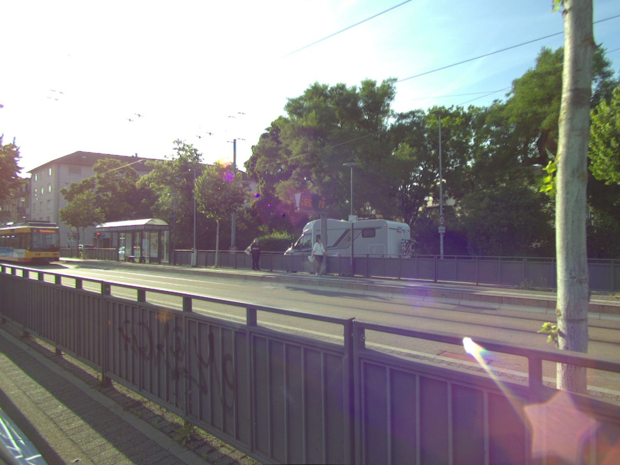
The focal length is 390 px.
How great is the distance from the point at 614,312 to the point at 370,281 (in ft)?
23.3

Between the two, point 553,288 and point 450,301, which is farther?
point 553,288

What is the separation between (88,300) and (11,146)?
28.3ft

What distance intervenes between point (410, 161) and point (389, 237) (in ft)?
52.4

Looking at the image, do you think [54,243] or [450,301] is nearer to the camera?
[450,301]

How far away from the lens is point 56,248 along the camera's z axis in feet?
101

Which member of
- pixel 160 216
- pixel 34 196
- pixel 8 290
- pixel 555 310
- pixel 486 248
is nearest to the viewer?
pixel 8 290

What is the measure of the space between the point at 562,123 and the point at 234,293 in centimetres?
1240

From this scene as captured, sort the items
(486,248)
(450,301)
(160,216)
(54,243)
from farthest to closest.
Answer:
(160,216)
(54,243)
(486,248)
(450,301)

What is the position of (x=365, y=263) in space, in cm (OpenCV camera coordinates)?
(227, 120, 1561)

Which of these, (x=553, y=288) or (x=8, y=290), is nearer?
(x=8, y=290)

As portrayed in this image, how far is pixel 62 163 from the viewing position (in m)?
67.2

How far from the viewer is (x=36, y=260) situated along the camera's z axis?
2950 cm

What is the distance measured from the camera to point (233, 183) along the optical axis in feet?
67.6

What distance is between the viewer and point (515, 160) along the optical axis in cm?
2137

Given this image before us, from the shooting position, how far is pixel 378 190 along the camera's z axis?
88.1 ft

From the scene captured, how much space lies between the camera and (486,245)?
1967 centimetres

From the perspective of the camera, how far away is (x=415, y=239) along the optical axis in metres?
17.3

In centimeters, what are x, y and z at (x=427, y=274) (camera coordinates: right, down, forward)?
(425, 145, 1391)

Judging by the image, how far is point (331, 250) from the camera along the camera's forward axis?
18711mm

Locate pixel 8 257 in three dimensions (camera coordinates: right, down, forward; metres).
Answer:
(-24.97, 2.05, 31.98)

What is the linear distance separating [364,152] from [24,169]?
57.2 feet

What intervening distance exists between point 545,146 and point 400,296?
13014mm
